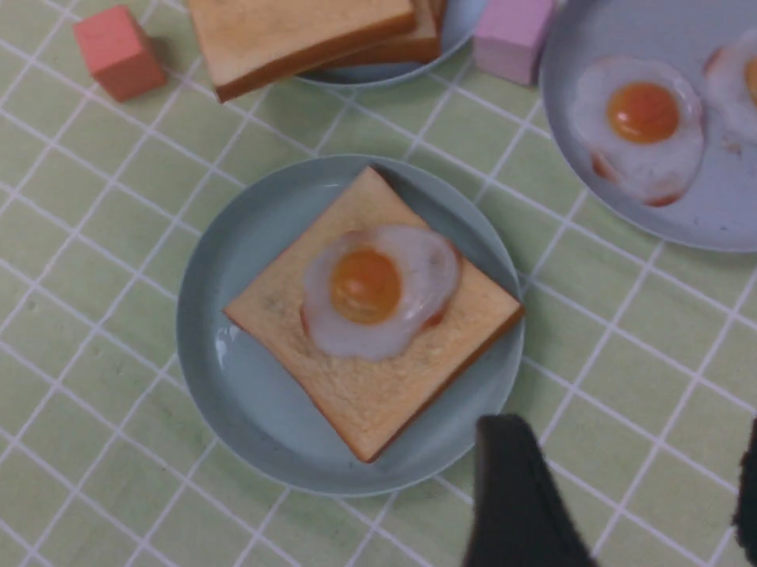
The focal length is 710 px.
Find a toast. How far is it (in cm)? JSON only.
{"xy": [267, 38], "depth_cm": 38.9}
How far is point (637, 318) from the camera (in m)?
0.38
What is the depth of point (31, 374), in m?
0.42
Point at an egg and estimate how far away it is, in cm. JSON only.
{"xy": [635, 107], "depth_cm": 39.8}
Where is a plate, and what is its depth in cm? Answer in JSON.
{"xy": [263, 418], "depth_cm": 39.3}
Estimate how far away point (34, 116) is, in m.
0.46
